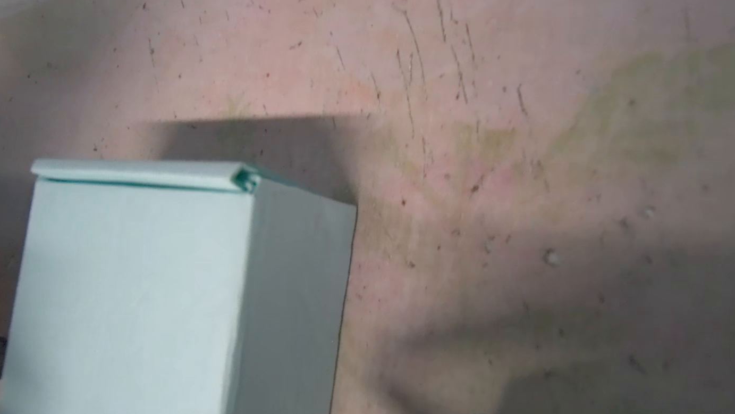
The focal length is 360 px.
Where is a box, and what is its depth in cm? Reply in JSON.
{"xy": [174, 346], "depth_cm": 9.7}
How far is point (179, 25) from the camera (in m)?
0.17
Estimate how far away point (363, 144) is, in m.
0.13
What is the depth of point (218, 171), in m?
0.10
